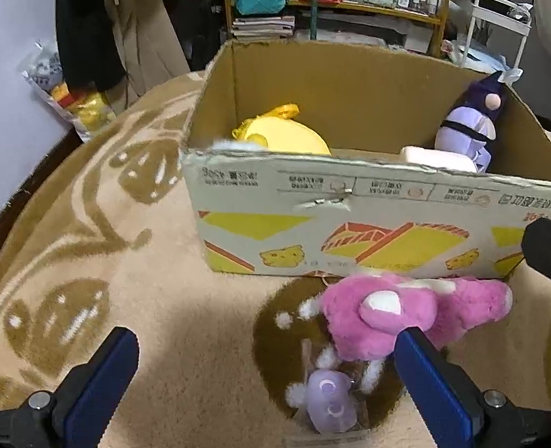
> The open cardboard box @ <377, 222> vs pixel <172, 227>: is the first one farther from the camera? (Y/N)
N.
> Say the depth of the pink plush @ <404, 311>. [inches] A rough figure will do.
6 inches.
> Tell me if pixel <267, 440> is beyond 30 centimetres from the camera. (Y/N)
N.
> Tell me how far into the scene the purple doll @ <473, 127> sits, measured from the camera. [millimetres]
206 millimetres.
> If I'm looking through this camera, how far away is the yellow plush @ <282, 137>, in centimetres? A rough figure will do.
24 centimetres.
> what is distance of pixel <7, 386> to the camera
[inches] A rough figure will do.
7 inches.
